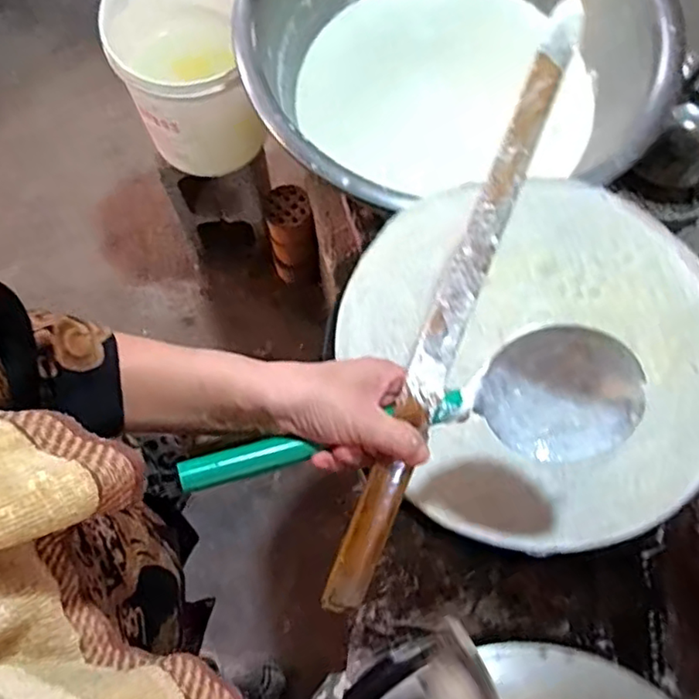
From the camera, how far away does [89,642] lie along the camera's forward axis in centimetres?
23.0

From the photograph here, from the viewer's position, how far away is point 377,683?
0.538 meters

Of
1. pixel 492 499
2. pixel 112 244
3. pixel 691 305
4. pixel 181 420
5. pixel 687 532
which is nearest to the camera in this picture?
pixel 181 420

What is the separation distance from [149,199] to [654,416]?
1.484m

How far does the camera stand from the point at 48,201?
1733 mm

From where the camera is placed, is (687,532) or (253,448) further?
(687,532)

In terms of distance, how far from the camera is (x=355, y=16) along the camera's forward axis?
3.659 ft

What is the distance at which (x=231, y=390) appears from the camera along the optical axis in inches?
15.46

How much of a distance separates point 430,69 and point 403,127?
104 mm

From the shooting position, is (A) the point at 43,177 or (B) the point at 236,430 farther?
(A) the point at 43,177

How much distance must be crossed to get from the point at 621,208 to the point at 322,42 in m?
0.677

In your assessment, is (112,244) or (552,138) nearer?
(552,138)

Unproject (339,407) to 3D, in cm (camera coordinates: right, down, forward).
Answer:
(-0.7, 3.9, 39.7)

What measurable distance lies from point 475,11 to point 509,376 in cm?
85.4

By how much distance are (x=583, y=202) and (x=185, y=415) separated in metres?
0.495

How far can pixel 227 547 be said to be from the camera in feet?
4.771

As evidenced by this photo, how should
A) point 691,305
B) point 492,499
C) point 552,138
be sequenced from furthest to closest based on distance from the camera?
1. point 552,138
2. point 691,305
3. point 492,499

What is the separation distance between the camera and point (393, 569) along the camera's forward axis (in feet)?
3.062

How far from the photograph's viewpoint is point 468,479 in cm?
57.3

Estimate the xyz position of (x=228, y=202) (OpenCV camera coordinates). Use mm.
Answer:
(-274, -324, 1422)

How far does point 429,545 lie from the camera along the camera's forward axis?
3.088ft

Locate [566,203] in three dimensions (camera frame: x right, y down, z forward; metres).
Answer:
(0.232, -0.153, 0.673)

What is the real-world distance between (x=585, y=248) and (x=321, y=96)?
2.217 feet
